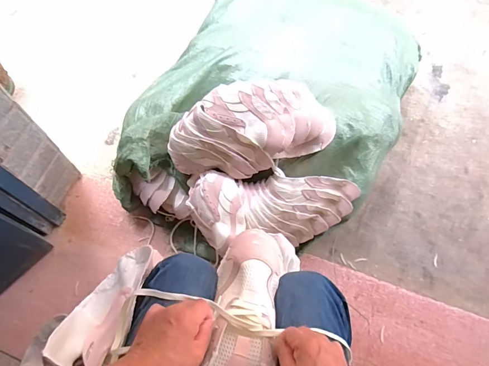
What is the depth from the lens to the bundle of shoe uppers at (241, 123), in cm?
76.0
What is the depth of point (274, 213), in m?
0.706
